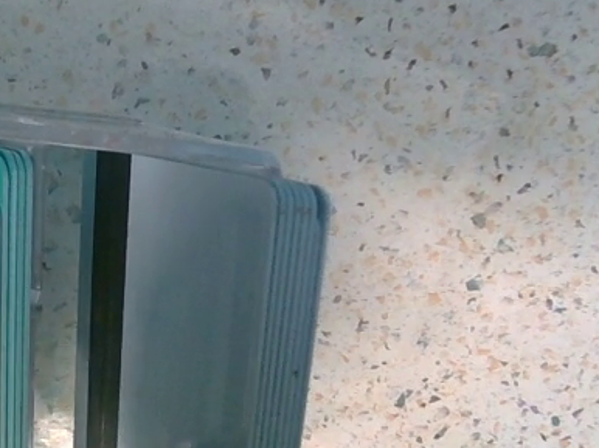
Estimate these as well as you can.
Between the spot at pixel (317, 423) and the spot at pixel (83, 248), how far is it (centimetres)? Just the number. 7.7
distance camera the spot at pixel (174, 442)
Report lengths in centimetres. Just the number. 9.2
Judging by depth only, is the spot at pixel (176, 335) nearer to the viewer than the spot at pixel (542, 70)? yep
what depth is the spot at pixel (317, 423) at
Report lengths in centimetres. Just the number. 16.2
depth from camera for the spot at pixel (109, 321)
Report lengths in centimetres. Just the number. 14.1
